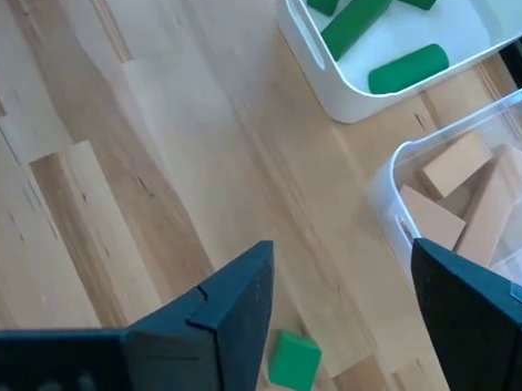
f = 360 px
required lateral move for the tan block at 440,225	right
fingertip line-up move for the green bar block at 392,76	right 5.5 cm; up 4.1 cm
remaining stroke from the jaw tips to the white bin at 474,21	27.7 cm
left-right and up-down from the gripper axis to the white bin at 474,21	right 14.3 cm; up 8.8 cm
the green bar block at 392,76 forward offset from the fingertips along the gripper's axis	21.0 cm
